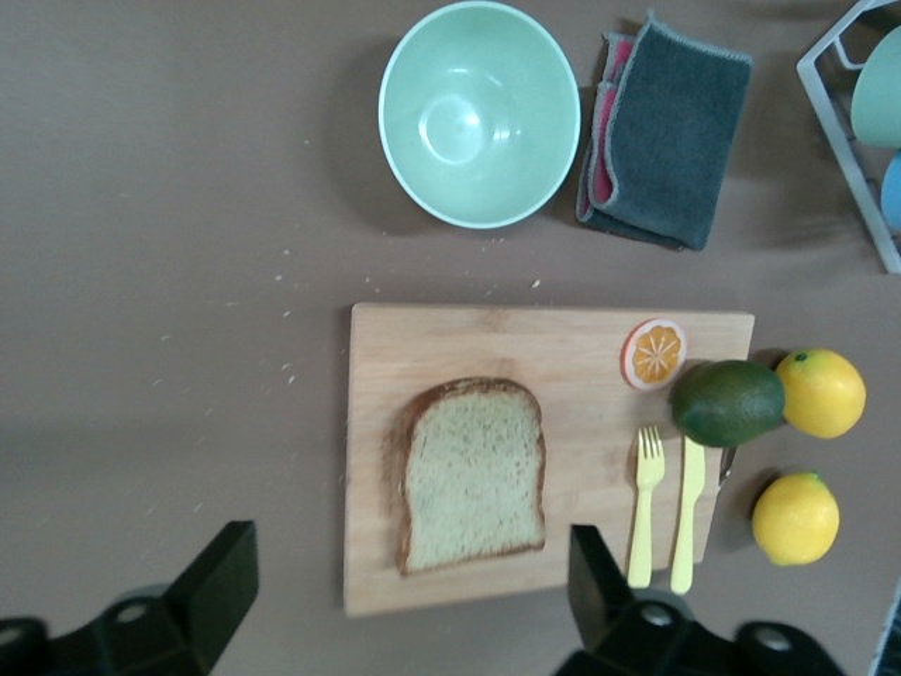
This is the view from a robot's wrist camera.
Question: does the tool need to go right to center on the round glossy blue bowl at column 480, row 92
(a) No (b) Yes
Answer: (b)

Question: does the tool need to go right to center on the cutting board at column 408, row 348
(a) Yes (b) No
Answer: (b)

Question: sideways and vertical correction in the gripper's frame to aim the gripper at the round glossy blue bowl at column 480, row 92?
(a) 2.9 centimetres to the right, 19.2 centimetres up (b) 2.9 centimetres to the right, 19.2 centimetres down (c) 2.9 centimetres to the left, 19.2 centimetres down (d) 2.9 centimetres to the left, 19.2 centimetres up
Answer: (a)

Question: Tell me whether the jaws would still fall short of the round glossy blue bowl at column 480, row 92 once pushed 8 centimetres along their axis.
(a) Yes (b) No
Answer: (a)

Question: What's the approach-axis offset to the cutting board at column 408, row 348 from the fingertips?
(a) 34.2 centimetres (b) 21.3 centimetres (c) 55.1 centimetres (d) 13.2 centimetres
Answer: (b)

